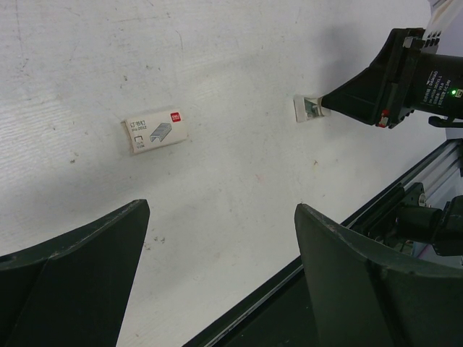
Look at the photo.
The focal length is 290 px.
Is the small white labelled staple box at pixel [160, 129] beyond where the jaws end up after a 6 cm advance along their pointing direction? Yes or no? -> yes
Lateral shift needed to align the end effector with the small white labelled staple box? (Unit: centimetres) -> 5.9 left
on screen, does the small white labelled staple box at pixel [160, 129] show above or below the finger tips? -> above
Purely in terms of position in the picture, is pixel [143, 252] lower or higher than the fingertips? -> lower
